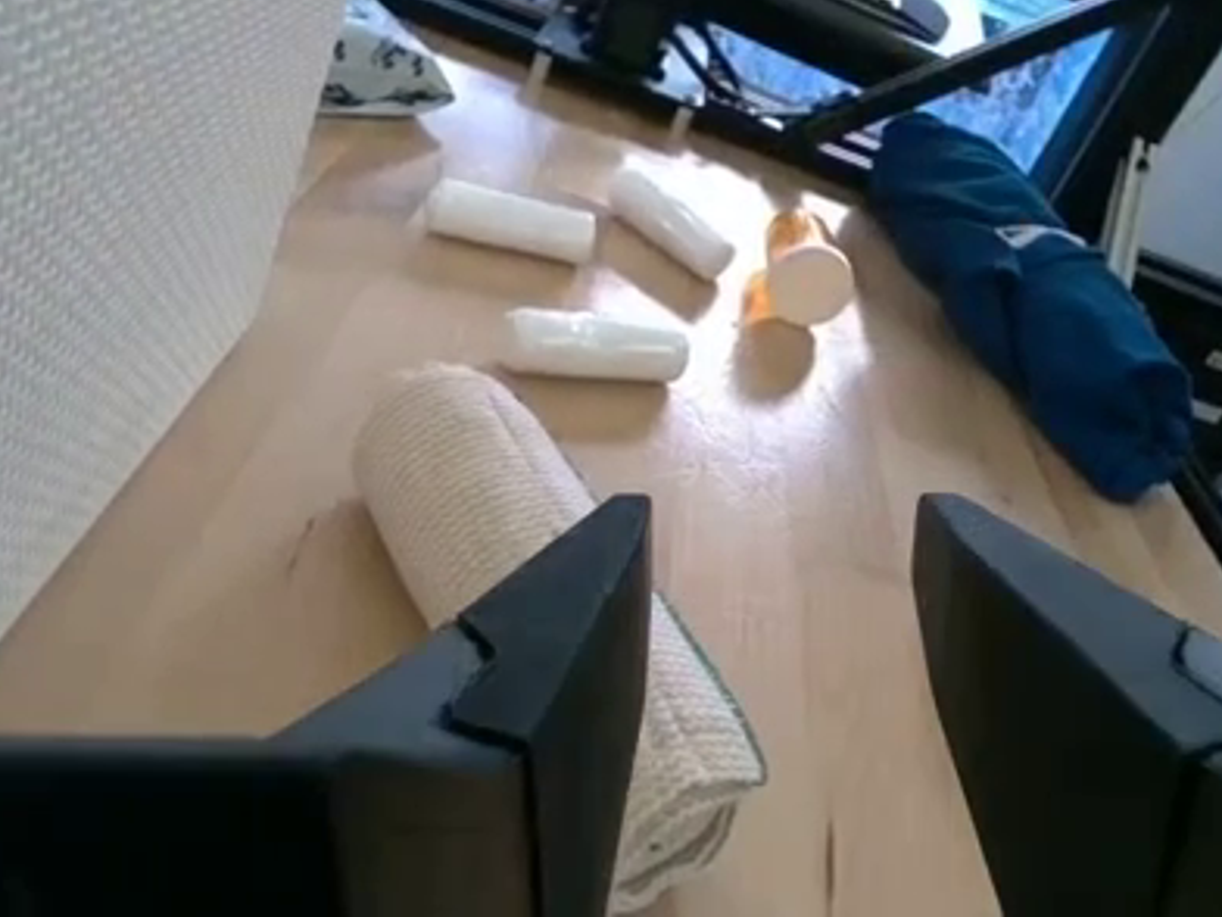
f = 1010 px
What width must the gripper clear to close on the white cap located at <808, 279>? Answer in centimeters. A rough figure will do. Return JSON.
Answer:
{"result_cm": 5}
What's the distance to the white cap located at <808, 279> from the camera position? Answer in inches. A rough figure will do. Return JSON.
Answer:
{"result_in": 21}
